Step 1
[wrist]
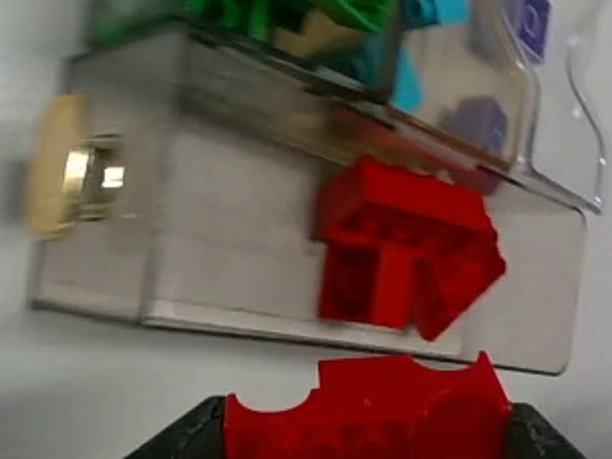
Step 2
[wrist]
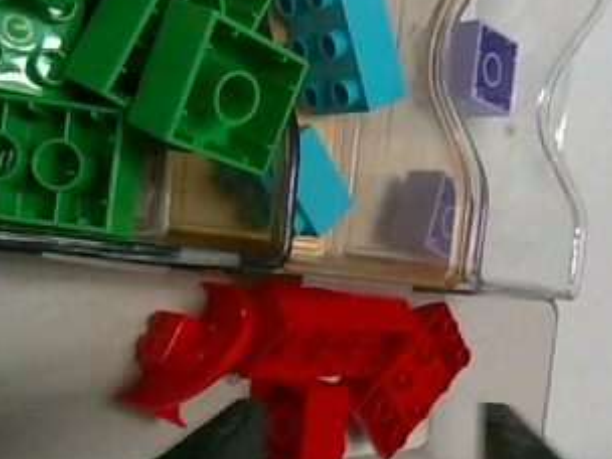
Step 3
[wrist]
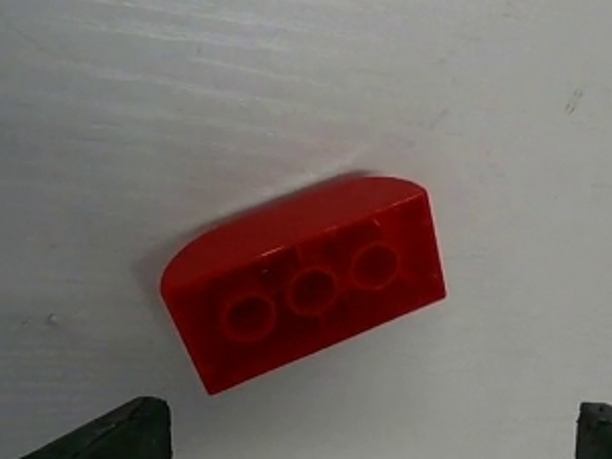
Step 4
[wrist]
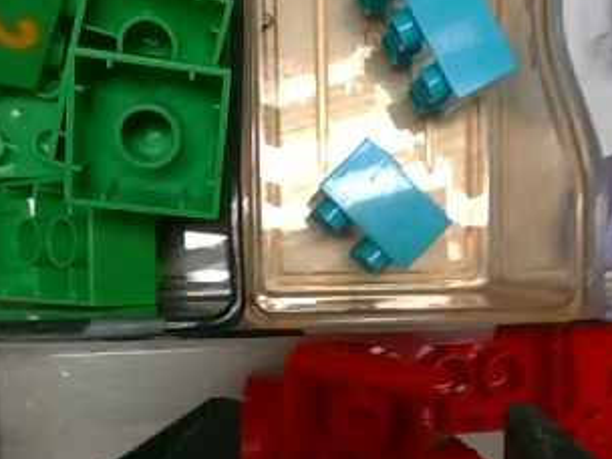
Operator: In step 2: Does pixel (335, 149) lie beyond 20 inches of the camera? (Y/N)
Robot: N
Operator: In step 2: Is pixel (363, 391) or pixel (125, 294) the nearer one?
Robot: pixel (125, 294)
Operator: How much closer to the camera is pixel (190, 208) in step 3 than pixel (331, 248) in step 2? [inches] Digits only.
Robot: 4.5
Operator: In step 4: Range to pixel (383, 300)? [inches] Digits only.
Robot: 9.2
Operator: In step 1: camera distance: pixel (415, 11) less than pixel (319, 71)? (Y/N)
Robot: N
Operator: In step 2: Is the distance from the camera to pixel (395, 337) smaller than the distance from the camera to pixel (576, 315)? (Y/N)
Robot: Y
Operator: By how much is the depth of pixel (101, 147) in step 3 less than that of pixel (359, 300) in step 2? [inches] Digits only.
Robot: 3.7
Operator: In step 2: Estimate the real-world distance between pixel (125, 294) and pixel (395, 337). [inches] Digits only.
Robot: 4.0
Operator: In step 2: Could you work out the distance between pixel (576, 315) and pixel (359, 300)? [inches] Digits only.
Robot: 8.3
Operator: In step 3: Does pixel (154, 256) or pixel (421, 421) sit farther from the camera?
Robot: pixel (421, 421)
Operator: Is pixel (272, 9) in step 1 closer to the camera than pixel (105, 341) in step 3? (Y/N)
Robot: N
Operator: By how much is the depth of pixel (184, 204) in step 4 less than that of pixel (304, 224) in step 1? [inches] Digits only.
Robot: 5.8
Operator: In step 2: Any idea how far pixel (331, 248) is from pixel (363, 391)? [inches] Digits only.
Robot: 2.2
